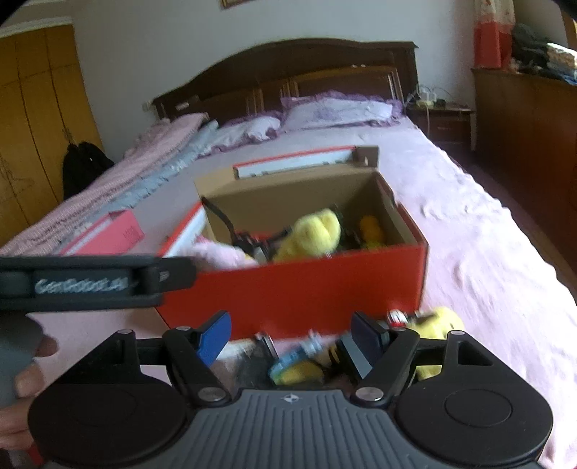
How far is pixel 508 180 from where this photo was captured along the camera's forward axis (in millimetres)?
1226

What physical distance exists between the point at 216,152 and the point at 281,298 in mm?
1466

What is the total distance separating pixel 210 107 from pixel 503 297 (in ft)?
7.016

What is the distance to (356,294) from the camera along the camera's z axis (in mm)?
278

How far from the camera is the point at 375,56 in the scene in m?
1.452

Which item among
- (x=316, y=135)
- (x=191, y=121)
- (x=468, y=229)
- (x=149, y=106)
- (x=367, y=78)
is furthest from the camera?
(x=149, y=106)

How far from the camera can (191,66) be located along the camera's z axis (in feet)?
5.617

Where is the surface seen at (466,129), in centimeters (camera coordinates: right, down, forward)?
(113.2, -78.7, 133.4)

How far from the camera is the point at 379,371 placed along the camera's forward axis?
0.215 ft

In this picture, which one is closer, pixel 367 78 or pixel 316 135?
pixel 316 135

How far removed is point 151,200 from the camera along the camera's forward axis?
105.5cm

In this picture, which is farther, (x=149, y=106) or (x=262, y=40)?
(x=149, y=106)

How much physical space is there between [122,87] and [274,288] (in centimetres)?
277.0

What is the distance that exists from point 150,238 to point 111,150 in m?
2.445

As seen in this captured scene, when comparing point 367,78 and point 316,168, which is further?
point 367,78

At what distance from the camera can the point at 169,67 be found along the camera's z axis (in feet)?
5.653

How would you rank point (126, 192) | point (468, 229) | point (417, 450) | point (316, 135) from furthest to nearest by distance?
point (316, 135)
point (126, 192)
point (468, 229)
point (417, 450)

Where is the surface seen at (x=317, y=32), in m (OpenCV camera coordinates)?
(0.185, -1.567, 1.447)

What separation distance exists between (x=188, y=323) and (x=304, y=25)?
205.5 cm

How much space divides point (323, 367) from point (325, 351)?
2.4cm

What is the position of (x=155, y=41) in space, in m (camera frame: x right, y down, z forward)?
(-1.178, -1.821, 1.568)

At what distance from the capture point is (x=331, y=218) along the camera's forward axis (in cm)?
29.3

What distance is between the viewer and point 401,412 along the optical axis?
4.8 cm
